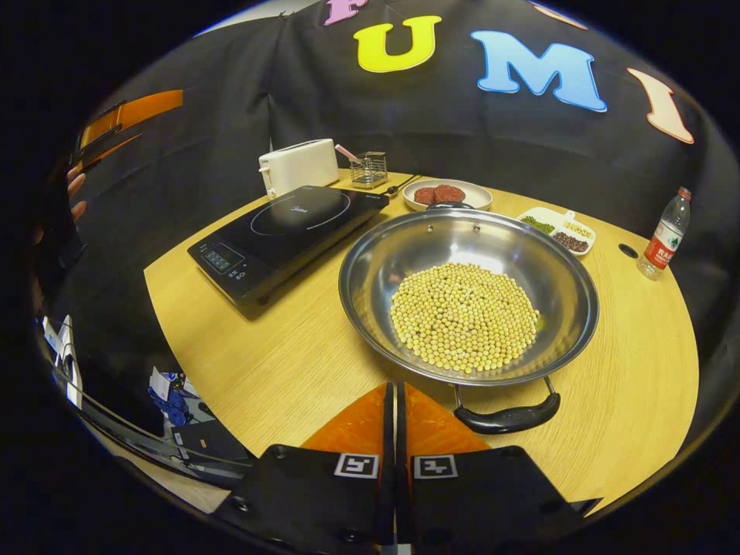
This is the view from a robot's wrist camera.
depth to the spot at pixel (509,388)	19.0 centimetres.
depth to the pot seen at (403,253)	31.9 centimetres.
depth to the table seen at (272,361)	24.8 centimetres.
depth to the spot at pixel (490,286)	28.5 centimetres.
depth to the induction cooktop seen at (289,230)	37.9 centimetres.
